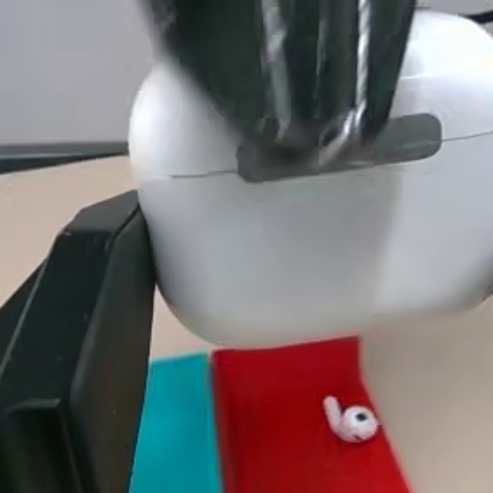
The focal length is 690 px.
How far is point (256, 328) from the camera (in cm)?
9.1
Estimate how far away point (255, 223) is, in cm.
8.5
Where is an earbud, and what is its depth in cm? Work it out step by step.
Position in the image: (354, 425)
Endpoints: (326, 414), (377, 431)
Span in the image = √((377 − 326)² + (431 − 414)²) = 54 px
True span ≈ 2.3 cm
Depth = focal length × true span ÷ span in the image = 690 × 2.3 ÷ 54 = 29.4 cm
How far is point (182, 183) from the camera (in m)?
0.084
